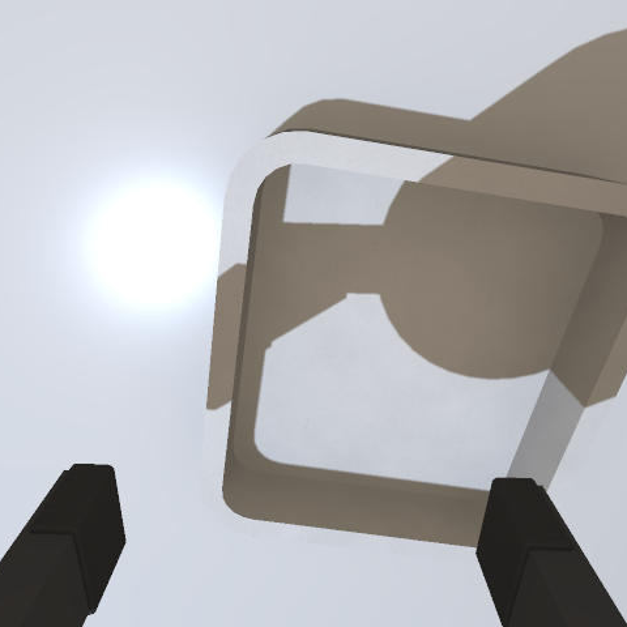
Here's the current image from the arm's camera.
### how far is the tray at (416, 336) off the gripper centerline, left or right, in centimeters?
right: 3.6

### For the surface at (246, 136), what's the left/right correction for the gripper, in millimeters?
left: 17

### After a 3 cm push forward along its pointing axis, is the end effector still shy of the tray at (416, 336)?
Yes

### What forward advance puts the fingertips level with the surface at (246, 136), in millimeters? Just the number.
66

